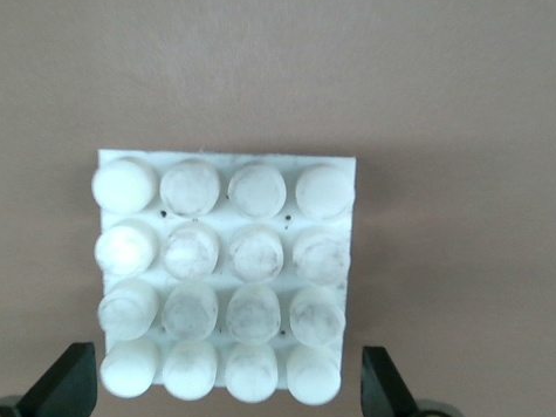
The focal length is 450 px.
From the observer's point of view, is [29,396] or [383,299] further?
[383,299]

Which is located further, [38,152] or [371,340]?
[371,340]

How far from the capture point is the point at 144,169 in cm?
21.4

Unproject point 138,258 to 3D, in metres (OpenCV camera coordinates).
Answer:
(-0.067, 0.024, 0.217)

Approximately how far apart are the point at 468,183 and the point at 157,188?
157 mm

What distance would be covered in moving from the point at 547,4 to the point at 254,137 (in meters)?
0.152

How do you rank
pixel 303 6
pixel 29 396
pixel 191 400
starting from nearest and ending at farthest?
pixel 29 396, pixel 303 6, pixel 191 400

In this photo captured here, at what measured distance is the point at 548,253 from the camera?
0.788 ft

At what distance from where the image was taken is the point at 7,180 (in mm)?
227

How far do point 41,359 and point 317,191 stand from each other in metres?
0.180

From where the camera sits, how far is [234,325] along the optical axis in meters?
0.226

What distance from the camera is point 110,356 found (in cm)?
22.8

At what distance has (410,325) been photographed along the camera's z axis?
24.9 cm

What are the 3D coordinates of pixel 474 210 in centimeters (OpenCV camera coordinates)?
(10.0, 0.1, 23.5)

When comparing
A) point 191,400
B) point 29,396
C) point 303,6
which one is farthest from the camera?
point 191,400

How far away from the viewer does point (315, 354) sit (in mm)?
236

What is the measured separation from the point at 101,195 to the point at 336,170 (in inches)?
4.36

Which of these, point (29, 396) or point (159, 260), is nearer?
point (29, 396)

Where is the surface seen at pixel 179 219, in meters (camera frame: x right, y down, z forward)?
(-0.050, 0.006, 0.231)

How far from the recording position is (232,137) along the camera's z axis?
22.5 centimetres

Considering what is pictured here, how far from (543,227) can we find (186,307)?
0.613 ft

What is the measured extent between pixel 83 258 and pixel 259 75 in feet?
0.435

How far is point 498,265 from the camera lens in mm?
241
